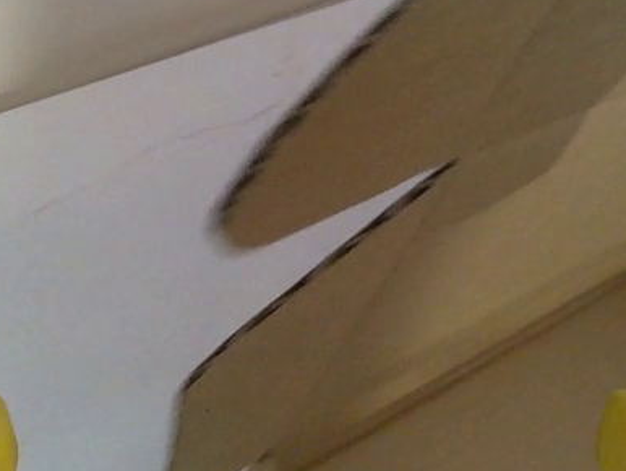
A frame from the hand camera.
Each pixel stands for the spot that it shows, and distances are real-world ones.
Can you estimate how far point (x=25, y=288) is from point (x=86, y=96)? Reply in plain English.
~12.6cm
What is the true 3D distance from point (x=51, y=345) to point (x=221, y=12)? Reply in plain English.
24.8cm
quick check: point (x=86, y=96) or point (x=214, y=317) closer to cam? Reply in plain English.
Point (x=214, y=317) is nearer.
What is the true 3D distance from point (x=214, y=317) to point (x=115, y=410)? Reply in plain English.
About 6.0cm.
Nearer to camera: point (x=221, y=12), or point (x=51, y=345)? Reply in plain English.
Point (x=51, y=345), it seems.
